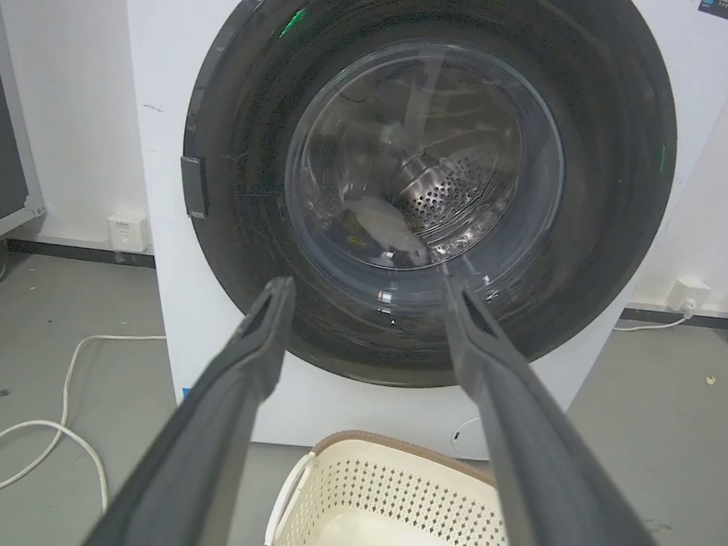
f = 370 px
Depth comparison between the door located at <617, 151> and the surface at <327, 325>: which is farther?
The surface at <327, 325>.
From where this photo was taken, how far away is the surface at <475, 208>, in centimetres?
About 46.3 centimetres.
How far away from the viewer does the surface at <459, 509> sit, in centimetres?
About 52.0 centimetres.
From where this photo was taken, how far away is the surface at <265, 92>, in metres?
About 0.353 metres.
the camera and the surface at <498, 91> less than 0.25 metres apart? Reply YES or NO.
NO.
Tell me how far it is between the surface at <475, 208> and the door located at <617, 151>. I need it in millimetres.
About 162 millimetres.
